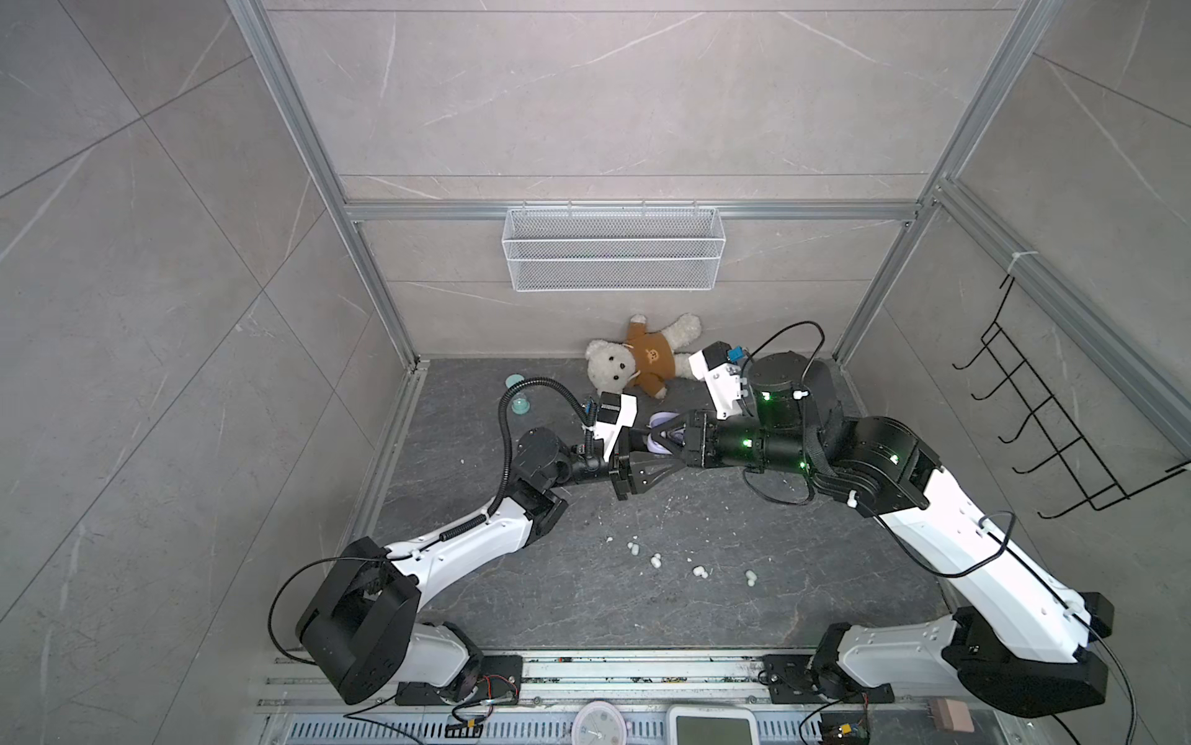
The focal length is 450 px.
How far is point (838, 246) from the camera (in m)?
1.018
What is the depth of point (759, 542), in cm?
90.8
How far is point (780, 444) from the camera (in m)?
0.460
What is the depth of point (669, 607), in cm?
83.1
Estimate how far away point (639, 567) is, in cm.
87.6
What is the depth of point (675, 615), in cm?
81.6
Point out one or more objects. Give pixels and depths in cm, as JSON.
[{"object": "pink block", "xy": [951, 714], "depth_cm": 70.1}, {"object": "white wire mesh basket", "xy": [538, 246], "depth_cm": 91.9}, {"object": "white teddy bear brown shirt", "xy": [612, 367], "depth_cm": 108.9}, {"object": "white digital scale", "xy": [714, 724], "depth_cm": 68.1}]
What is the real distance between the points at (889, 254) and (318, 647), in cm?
123.1
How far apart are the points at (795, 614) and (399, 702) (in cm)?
69.1
